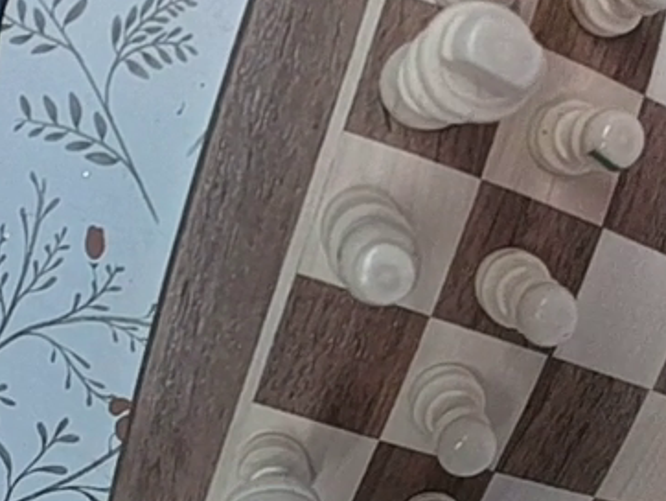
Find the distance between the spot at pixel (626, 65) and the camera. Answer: That's 12.2 centimetres.
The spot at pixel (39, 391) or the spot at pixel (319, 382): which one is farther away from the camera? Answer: The spot at pixel (39, 391) is more distant.
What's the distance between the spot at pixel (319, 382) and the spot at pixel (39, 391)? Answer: It's about 8.2 centimetres.
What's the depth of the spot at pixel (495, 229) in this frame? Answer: 12.8 centimetres or so.
